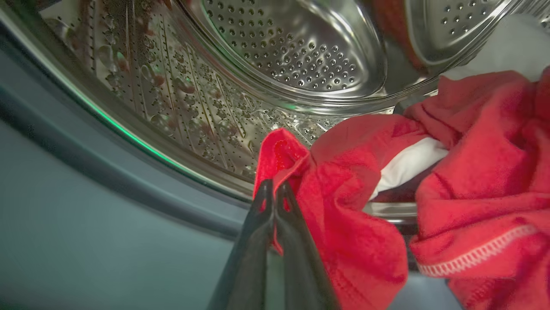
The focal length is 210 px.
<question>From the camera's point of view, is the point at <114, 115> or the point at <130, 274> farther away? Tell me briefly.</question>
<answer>Farther: the point at <114, 115></answer>
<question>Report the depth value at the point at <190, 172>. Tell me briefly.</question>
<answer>Roughly 16cm from the viewpoint.</answer>
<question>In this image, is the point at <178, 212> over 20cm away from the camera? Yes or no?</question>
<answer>No.</answer>
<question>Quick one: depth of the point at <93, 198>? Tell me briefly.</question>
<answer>11cm, roughly.</answer>
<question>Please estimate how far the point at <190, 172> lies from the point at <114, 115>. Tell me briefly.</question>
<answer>About 6cm, straight-line.</answer>
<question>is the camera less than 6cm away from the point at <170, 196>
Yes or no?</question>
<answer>No.</answer>
